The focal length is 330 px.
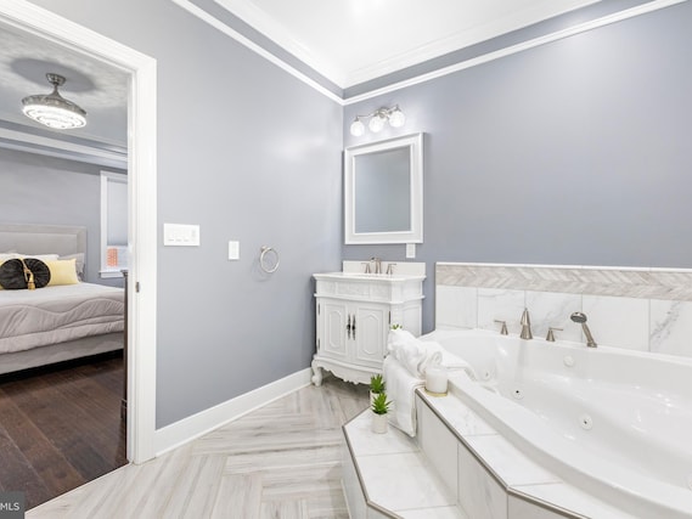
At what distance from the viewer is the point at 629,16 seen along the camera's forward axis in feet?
6.38

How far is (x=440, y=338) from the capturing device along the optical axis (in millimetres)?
2117

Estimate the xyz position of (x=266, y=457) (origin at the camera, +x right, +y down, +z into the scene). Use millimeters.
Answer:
(-425, 1053, 1729)

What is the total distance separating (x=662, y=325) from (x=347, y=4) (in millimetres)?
2626

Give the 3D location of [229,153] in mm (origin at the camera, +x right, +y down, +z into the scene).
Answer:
(-747, -673, 2051)

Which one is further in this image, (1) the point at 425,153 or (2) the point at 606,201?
(1) the point at 425,153

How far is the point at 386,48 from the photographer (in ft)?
8.48

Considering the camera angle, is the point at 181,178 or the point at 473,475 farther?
the point at 181,178

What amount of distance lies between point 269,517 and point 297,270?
1592mm

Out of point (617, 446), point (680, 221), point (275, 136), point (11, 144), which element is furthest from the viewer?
point (11, 144)

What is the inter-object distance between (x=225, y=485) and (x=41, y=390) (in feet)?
6.74

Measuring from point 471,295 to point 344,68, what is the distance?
219 centimetres

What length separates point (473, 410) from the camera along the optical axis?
1298mm

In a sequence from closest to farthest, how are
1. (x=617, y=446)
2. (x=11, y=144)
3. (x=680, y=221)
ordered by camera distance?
(x=617, y=446) < (x=680, y=221) < (x=11, y=144)

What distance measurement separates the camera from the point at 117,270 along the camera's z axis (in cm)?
482

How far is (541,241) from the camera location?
86.2 inches

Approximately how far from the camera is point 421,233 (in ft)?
8.62

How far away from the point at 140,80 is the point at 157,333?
4.24 feet

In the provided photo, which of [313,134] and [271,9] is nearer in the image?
[271,9]

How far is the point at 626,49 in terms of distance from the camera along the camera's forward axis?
1.96 metres

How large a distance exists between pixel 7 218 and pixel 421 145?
4.90 m

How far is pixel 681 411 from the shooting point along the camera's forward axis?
159 centimetres

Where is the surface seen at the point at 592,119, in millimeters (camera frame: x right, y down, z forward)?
(1464, -835, 2041)
